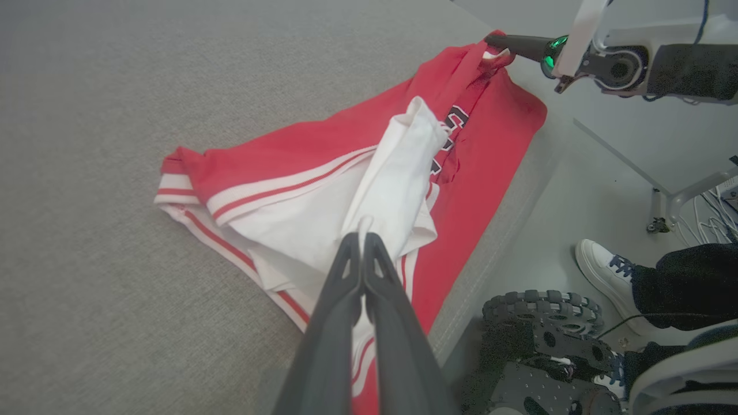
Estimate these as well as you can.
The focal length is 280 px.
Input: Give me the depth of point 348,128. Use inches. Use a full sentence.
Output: The depth of point 348,128 is 8.6 inches.
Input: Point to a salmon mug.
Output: This photo doesn't show any salmon mug.
